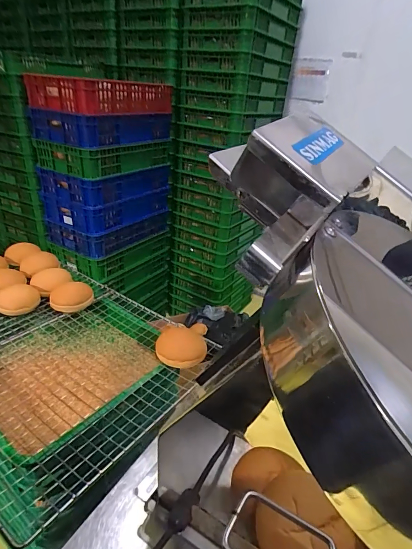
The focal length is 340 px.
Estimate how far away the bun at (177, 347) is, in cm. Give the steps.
Edge pixels: (154, 347), (207, 347)
Real span: about 12.5 cm
Span in pixels = 207 - 154 = 53 px
Distance = focal length * real span / span in pixels = 340 * 12.5 / 53 = 80.2 cm
